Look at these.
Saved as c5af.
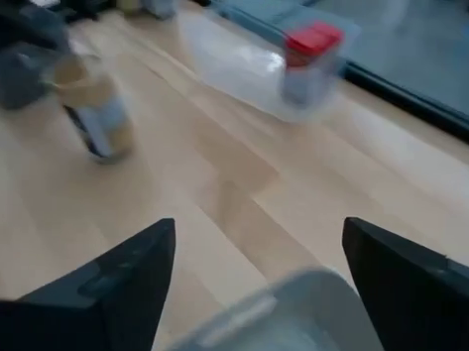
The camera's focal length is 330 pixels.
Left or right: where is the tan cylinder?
left
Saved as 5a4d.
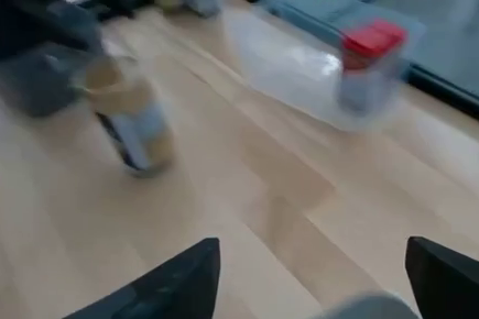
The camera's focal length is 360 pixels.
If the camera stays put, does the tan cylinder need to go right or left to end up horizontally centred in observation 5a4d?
right
